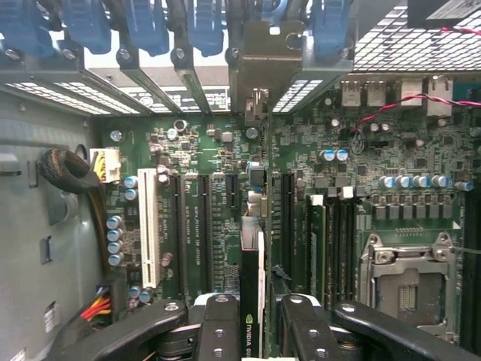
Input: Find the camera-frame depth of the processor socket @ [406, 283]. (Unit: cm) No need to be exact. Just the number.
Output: 23
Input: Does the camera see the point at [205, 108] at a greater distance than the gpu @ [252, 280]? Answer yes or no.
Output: Yes
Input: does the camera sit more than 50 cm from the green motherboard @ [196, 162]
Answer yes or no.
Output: No
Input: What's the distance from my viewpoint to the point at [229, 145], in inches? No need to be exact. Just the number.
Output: 9
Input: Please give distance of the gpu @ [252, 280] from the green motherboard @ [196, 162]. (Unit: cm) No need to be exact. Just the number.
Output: 13
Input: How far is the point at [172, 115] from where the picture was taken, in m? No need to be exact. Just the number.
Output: 0.22
